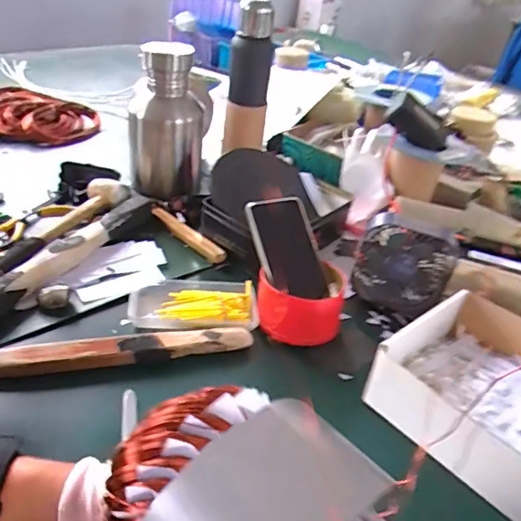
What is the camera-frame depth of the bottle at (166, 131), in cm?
80.6
